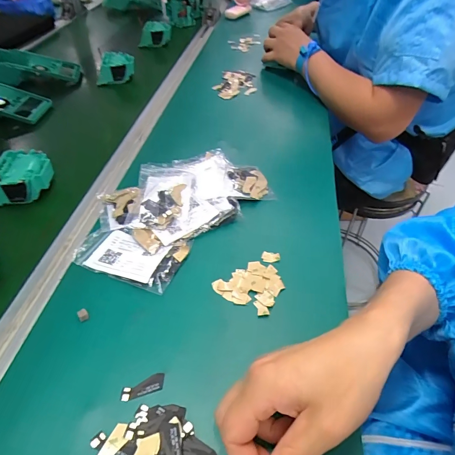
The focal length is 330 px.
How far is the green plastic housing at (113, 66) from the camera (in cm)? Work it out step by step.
Opposite edges: (99, 69), (134, 69)
Real size ≈ 7.4 cm
Size in the image = 134 − 99 = 35 px
Distance = focal length × real size ÷ size in the image = 330 × 7.4 ÷ 35 = 69.8 cm
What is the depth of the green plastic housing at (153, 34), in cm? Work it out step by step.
Opposite edges: (141, 34), (171, 34)
Real size ≈ 7.8 cm
Size in the image = 171 − 141 = 30 px
Distance = focal length × real size ÷ size in the image = 330 × 7.8 ÷ 30 = 85.8 cm
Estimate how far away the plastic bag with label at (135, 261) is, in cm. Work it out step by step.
Opposite edges: (86, 238), (178, 270)
Real size ≈ 10.8 cm
Size in the image = √((178 − 86)² + (270 − 238)²) = 97 px
Distance = focal length × real size ÷ size in the image = 330 × 10.8 ÷ 97 = 36.7 cm
